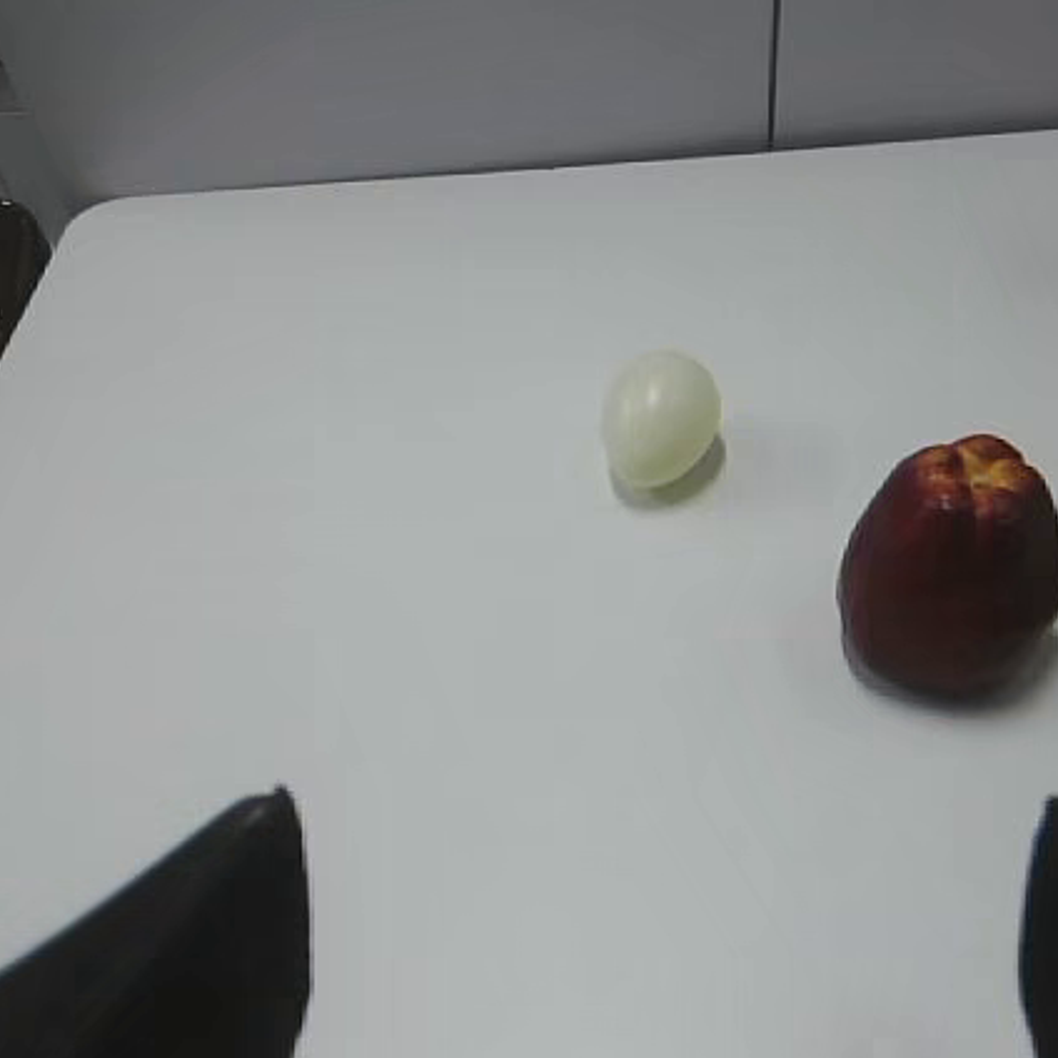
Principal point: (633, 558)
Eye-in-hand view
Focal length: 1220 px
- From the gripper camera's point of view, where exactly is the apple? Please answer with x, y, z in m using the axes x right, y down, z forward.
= 0.100, 0.005, 0.388
